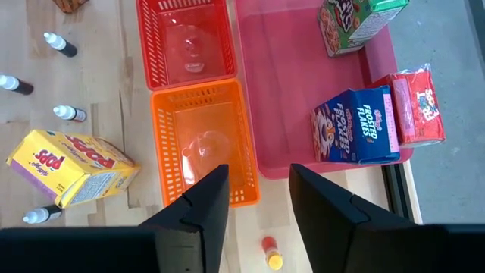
Would a gripper nudging the red carton at (417, 107) straight to the image's vertical midline push it right or left? Answer in JSON.
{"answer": "left"}

In image pixel coordinates, with x growing rightward, does the tiny orange bottle at (269, 254) have a larger x value than the table among small bottles at (74, 85)? Answer in JSON.
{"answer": "yes"}

Sweeping the gripper from the image's left edge toward its right edge, which object does it meet first, the tiny orange bottle at (269, 254) or the table among small bottles at (74, 85)? Answer in JSON.
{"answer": "the table among small bottles"}

Which vertical rule-of-thirds line is the green carton at (356, 23) farther from: left or right? Answer in JSON.
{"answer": "left"}

